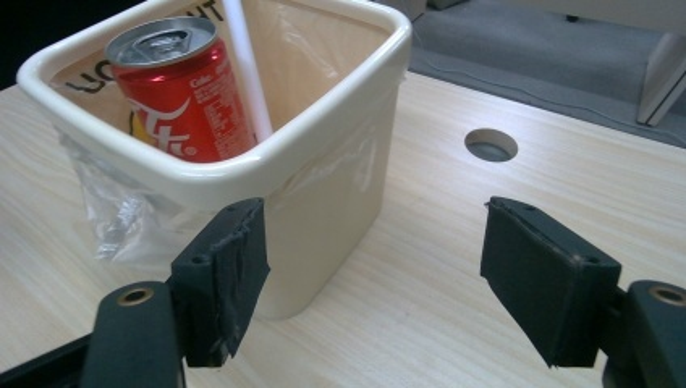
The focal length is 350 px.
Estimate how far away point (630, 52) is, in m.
1.717
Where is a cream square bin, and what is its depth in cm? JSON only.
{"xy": [329, 44], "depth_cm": 23.7}
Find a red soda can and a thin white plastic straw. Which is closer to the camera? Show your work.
Red soda can: at (167, 57), depth ~ 16.4 cm
Thin white plastic straw: at (238, 39), depth ~ 23.0 cm
Depths: 16.4 < 23.0
Closer to the camera: red soda can
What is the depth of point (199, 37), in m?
0.179
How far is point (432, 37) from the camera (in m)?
1.870
